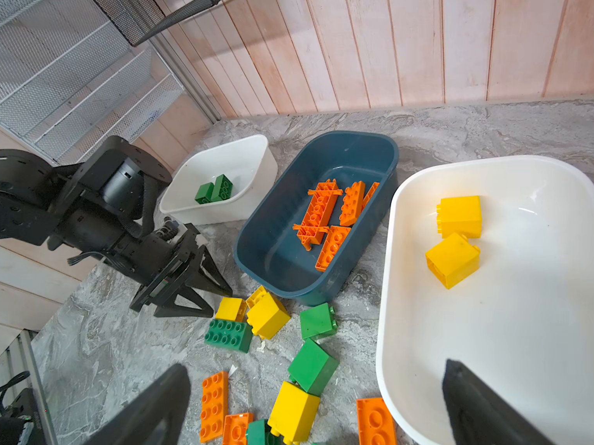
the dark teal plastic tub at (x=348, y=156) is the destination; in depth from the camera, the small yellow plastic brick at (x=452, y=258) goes farther
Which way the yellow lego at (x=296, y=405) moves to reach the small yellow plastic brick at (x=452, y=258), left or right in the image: right.
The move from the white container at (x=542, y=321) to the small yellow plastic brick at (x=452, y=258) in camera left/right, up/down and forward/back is 6.3 cm left, 4.9 cm up and 3.2 cm forward.
